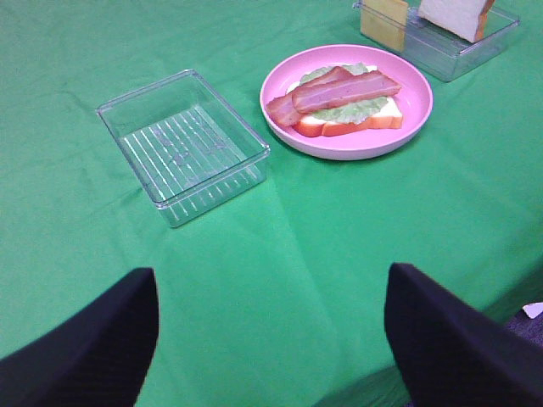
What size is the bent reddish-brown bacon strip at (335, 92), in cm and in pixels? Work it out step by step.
Actual size ~ 13.5 cm
Edges: (292, 102), (394, 80)
Apparent size = sqrt((394 - 292)**2 + (102 - 80)**2) = 104 px
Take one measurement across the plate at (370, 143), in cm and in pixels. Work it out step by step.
Actual size ~ 20.8 cm
Edges: (260, 102), (432, 102)
Apparent size = 432 - 260 = 172 px
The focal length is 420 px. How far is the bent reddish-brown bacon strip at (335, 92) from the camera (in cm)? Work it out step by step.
Depth = focal length * actual size / apparent size = 420 * 13.5 / 104 = 54.5 cm
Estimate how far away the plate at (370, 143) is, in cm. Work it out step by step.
Depth = focal length * actual size / apparent size = 420 * 20.8 / 172 = 50.8 cm
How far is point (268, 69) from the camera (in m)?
0.619
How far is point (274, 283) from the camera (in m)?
0.394
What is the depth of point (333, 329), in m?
0.363
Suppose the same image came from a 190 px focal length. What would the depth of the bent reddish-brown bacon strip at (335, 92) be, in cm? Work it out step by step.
Depth = focal length * actual size / apparent size = 190 * 13.5 / 104 = 24.7 cm
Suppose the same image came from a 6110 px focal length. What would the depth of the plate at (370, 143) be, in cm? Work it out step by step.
Depth = focal length * actual size / apparent size = 6110 * 20.8 / 172 = 738.9 cm
